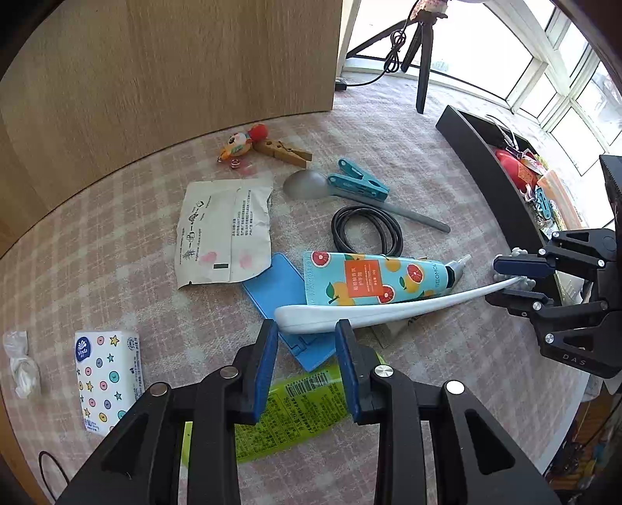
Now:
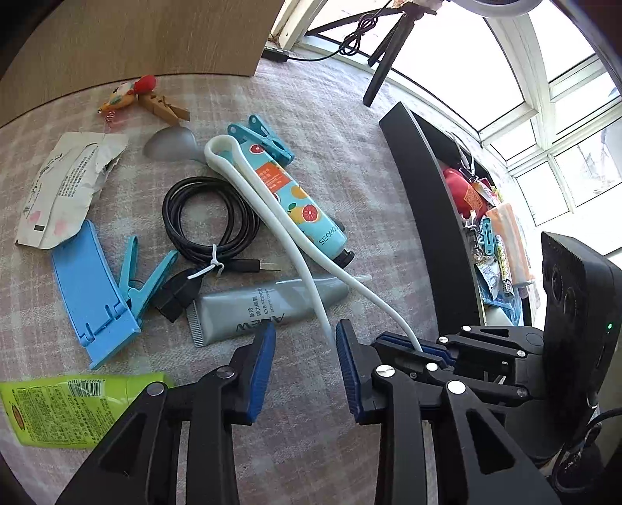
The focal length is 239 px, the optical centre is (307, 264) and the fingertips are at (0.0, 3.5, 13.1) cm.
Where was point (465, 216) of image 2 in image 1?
[523, 191]
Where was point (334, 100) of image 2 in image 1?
[398, 116]
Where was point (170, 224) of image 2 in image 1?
[343, 243]
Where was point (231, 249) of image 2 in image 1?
[392, 253]
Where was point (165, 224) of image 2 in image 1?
[336, 244]
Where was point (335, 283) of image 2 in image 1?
[455, 264]
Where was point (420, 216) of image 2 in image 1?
[491, 200]
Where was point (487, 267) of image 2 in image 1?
[549, 229]
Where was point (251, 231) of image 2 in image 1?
[399, 237]
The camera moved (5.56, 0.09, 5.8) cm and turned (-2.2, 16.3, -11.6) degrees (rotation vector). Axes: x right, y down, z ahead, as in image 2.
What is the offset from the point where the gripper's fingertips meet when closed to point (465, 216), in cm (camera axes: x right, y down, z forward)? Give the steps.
In image 1: (523, 191)
Lens distortion: too large to triangulate
Depth ~ 24.4 cm
Right of the camera ~ 19.6 cm
Down from the camera ~ -5.9 cm
Offset = (right, down, depth) - fingertips = (19.6, -5.9, 24.4) - (0.0, 3.5, 13.1) = (19.6, -9.4, 11.3) cm
Would closing now pinch that exact spot? no
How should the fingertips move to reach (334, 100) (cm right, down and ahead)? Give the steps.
In image 1: (398, 116)
Lens distortion: too large to triangulate
Depth ~ 24.1 cm
Right of the camera ~ 3.3 cm
Down from the camera ~ -20.1 cm
Offset = (right, down, depth) - fingertips = (3.3, -20.1, 24.1) - (0.0, 3.5, 13.1) = (3.3, -23.6, 11.0) cm
Would closing now pinch that exact spot? no
